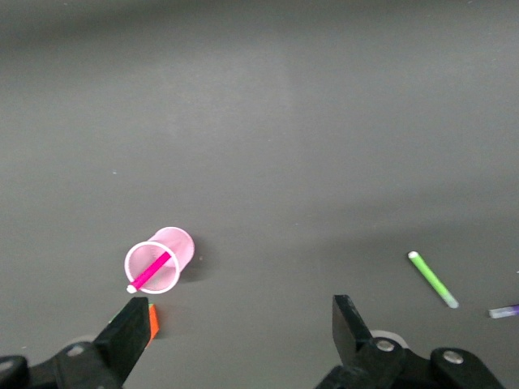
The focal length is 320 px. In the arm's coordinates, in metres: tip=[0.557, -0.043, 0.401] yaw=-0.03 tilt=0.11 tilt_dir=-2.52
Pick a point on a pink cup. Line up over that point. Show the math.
Pink cup: at (172, 241)
Where the gripper would land: (276, 197)
Offset right in the picture ≈ -0.181 m
Offset up in the picture ≈ -0.069 m
Picture right, in the arm's axes = (cos(yaw), sin(yaw)) = (cos(-0.03), sin(-0.03)) = (1.000, -0.030)
Picture up, in the arm's axes = (-sin(yaw), cos(yaw)) = (0.030, 1.000)
Move = offset right × picture right + offset up × picture up = -0.181 × (1.000, -0.030) + (-0.069) × (0.030, 1.000) = (-0.183, -0.064) m
Target = tip + move = (0.557, -0.043) + (-0.183, -0.064) = (0.374, -0.107) m
Length of the move = √((-0.183)² + (-0.064)²) = 0.194 m
Lined up to begin with (within 0.02 m)? 0.194 ≥ 0.02, so no
